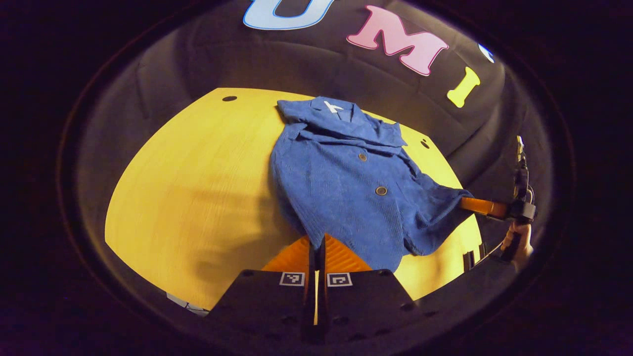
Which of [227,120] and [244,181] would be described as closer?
[244,181]

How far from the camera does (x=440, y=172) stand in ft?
1.515

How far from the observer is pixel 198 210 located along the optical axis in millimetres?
195

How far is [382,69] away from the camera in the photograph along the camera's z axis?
0.387 metres

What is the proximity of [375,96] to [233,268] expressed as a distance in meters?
0.731

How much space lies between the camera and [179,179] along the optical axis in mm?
216

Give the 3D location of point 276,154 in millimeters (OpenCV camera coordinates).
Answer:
(-75, -61, 289)

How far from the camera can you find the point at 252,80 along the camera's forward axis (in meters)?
0.481

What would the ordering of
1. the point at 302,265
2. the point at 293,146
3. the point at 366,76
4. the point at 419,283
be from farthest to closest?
the point at 366,76
the point at 293,146
the point at 419,283
the point at 302,265

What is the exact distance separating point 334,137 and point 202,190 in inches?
12.23

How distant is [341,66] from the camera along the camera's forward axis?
41.5cm

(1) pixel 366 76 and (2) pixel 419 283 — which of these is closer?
(2) pixel 419 283

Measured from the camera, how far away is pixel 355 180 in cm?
29.6

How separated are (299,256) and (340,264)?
0.031m

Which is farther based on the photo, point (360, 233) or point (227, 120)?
point (227, 120)

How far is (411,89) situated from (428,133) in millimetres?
329

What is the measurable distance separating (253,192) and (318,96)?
0.546m

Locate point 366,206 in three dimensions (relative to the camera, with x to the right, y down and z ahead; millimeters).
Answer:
(86, 46, 258)

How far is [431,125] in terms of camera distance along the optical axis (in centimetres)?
59.2

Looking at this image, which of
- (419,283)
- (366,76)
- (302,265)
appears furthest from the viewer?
(366,76)

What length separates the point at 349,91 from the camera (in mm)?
525

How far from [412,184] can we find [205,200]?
44.1cm

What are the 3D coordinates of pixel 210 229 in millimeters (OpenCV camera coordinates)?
(-153, 77, 184)
